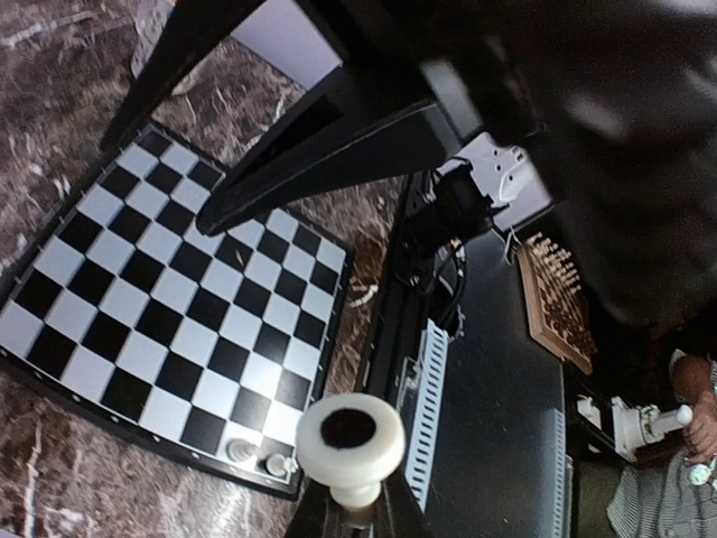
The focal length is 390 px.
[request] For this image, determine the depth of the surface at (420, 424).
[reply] 410mm or so.
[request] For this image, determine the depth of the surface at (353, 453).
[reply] 64mm or so.
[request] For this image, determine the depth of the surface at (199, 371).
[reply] 278mm or so.
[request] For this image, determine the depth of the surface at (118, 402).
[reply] 228mm or so.
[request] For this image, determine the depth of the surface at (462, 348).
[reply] 516mm or so.
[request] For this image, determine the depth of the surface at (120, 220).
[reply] 285mm or so.
